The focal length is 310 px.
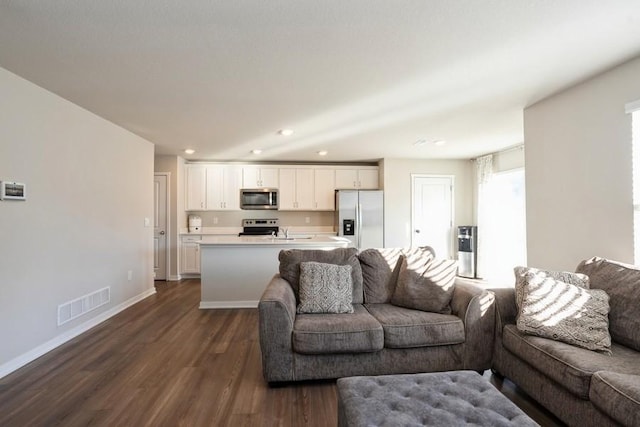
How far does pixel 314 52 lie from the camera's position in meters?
2.20

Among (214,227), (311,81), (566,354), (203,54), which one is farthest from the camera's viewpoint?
(214,227)

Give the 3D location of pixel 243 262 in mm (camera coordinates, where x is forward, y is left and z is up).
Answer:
(4062, 994, -637)

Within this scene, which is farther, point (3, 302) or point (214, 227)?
point (214, 227)

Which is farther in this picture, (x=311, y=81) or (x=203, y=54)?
(x=311, y=81)

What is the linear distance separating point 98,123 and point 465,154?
18.4 feet

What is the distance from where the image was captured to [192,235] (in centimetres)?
590

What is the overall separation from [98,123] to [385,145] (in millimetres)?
3846

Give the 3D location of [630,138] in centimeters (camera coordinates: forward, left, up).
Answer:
(236, -234, 56)

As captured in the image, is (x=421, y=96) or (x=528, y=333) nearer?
(x=528, y=333)

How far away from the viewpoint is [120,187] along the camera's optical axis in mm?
3984

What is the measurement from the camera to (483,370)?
2254 mm

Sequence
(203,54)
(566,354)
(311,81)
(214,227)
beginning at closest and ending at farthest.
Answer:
(566,354)
(203,54)
(311,81)
(214,227)

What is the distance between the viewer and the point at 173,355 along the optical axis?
2664 mm

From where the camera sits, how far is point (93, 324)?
3383 millimetres

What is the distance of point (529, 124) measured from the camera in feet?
11.0

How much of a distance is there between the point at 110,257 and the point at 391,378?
366 centimetres

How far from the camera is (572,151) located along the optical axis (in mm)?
2811

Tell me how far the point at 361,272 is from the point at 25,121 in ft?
10.3

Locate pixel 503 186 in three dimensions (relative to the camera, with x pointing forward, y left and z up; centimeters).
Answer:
(552, -324, 48)

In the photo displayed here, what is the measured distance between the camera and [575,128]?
2785 mm

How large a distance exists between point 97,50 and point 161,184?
3.94 meters

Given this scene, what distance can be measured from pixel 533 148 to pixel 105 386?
4.32 m
